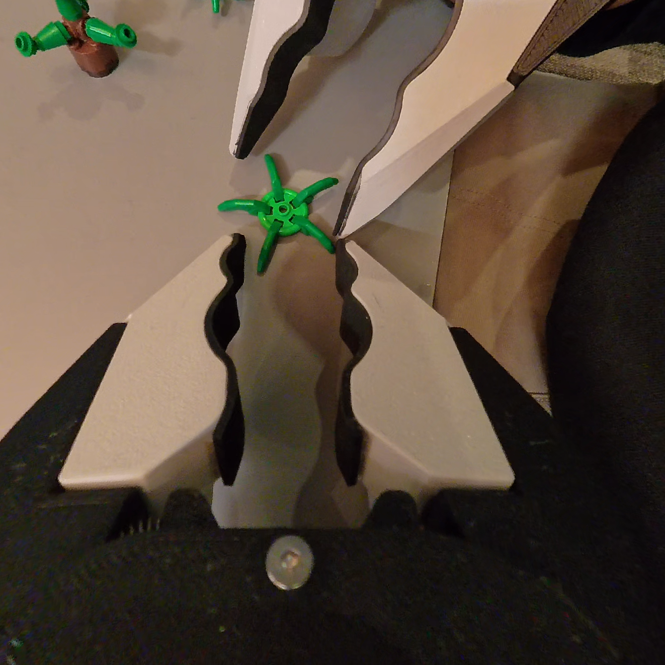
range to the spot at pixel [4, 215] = 5 in
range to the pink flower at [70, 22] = 5 in
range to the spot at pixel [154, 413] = 3 in
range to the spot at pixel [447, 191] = 6 in
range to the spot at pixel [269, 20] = 4 in
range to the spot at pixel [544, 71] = 7 in
